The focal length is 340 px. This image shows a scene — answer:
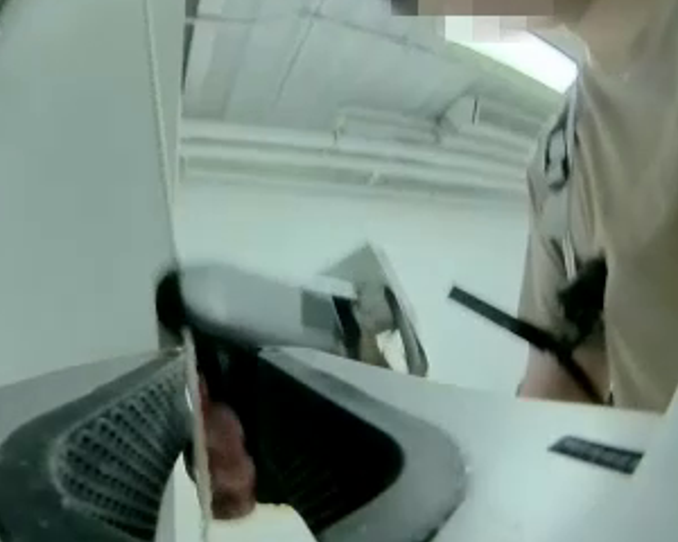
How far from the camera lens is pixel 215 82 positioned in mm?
1612

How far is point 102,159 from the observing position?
0.234 meters

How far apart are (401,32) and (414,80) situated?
16.31 inches

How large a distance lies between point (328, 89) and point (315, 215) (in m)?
0.819

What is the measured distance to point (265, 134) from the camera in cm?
174.4

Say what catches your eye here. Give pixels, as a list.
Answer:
- strip light (529, 55)

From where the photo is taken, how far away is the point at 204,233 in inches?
73.75

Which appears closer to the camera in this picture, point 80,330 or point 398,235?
point 80,330

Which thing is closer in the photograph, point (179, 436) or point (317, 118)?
point (179, 436)

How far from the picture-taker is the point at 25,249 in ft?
0.614

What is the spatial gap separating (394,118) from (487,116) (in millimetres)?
720

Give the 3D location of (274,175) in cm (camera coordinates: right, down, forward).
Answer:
(-40.7, -62.6, 217.2)

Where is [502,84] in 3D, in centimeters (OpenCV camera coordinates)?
(123.9, -122.5, 223.5)

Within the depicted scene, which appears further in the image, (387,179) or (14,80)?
(387,179)

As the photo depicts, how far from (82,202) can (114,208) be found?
2.8 cm

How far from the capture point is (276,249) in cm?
207.5

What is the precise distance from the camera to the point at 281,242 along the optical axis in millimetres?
2102

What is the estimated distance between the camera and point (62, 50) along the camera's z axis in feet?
0.750
